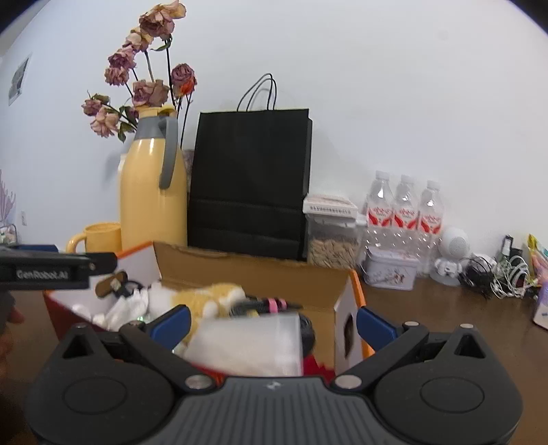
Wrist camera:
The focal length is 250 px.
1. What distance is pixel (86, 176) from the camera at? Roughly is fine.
Around 744 millimeters.
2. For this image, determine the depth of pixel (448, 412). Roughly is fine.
Looks like 38 millimeters.
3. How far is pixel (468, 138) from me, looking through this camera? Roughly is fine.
Somewhere near 454 millimeters.
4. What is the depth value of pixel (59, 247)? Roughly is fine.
883 millimeters.
